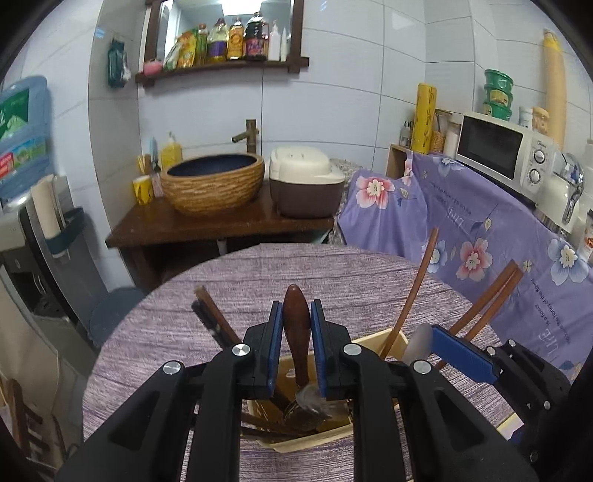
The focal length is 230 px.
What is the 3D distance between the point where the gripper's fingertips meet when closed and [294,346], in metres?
0.023

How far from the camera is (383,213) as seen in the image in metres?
0.707

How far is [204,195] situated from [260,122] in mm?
518

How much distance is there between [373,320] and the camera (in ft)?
1.253

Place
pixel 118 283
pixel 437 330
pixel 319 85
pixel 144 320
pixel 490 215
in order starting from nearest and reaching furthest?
pixel 437 330 < pixel 144 320 < pixel 490 215 < pixel 118 283 < pixel 319 85

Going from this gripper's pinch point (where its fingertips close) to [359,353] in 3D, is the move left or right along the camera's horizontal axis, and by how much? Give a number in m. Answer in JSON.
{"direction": "right", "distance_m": 0.023}

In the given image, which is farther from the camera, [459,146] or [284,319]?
[459,146]

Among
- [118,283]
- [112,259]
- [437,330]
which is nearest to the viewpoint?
[437,330]

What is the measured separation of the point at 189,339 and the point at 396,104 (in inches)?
52.43

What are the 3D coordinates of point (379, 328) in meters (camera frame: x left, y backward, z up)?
(-0.146, -0.367, -0.140)

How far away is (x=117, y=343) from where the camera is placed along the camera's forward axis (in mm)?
290

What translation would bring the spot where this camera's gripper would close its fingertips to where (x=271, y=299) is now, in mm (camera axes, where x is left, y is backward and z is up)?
(49, -288, -61)

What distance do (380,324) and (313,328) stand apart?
321 millimetres

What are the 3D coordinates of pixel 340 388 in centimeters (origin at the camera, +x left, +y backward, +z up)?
(-1.5, -6.5, -4.7)

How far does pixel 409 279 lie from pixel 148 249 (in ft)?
2.722

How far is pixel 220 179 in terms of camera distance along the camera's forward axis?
0.616m

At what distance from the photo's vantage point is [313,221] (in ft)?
2.316

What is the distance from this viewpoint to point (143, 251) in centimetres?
66.4

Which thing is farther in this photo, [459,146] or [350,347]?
[459,146]

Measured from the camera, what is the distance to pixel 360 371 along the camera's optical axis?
0.067 metres

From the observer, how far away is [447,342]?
106 millimetres

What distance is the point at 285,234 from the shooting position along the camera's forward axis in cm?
75.1

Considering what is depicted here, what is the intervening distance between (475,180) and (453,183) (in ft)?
0.355

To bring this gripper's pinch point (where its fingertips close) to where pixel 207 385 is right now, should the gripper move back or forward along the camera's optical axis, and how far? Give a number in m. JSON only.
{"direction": "back", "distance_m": 0.071}

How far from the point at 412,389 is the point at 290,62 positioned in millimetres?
1064

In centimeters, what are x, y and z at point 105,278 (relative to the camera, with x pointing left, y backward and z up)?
(82.3, -71.6, -12.6)

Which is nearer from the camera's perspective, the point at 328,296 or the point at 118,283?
the point at 328,296
